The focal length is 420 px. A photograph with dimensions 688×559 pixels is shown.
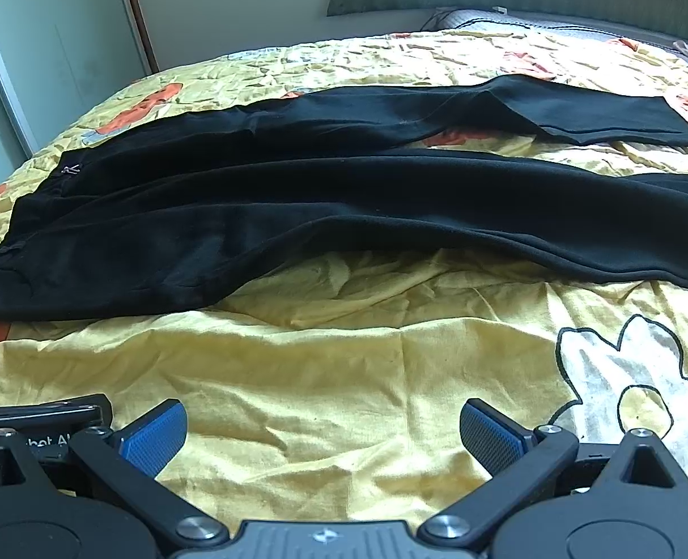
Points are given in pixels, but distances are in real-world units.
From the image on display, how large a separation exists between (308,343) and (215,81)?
2.028 ft

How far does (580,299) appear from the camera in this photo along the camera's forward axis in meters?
0.193

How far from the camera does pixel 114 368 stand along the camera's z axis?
192mm

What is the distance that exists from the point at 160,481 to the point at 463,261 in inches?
7.29

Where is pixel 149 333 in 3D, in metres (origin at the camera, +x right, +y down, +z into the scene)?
(-0.096, 0.026, 0.194)

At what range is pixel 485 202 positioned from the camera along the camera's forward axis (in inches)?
10.28

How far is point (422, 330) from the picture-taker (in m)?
0.183

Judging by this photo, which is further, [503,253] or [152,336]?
[503,253]

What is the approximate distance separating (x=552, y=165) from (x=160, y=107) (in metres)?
0.530

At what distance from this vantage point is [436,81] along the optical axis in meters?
0.485

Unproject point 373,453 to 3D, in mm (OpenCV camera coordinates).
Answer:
(12, 66, 153)

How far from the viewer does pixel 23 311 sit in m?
0.226

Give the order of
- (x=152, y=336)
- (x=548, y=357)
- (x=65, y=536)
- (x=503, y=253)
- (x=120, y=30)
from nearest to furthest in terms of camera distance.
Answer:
(x=65, y=536)
(x=548, y=357)
(x=152, y=336)
(x=503, y=253)
(x=120, y=30)

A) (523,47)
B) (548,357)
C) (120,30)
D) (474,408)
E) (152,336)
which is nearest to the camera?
(474,408)

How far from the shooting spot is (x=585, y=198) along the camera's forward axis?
0.774 ft

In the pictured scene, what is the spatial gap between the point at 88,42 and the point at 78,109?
26.2 centimetres

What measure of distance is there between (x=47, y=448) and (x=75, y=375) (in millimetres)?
143

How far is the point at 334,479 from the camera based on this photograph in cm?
14.4

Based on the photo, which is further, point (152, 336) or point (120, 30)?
point (120, 30)

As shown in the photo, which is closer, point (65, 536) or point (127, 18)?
point (65, 536)

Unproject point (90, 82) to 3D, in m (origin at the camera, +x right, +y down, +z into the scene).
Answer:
(-0.820, -0.665, 1.112)

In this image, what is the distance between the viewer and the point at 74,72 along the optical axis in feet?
3.355

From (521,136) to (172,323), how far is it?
32.1 centimetres
